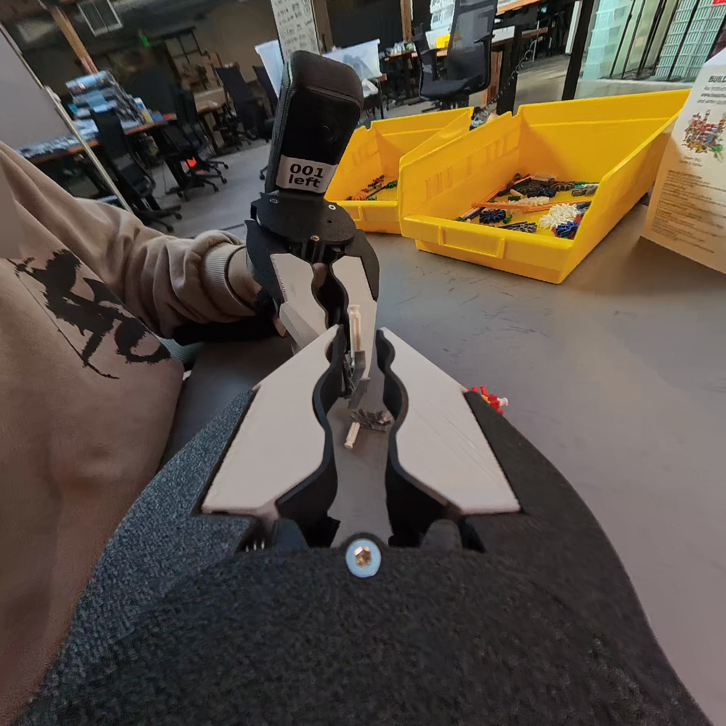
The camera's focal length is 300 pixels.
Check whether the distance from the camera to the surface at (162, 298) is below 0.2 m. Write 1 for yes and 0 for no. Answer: 0
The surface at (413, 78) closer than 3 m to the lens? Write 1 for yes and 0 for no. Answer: 0
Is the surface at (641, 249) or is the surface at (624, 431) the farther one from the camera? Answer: The surface at (641, 249)
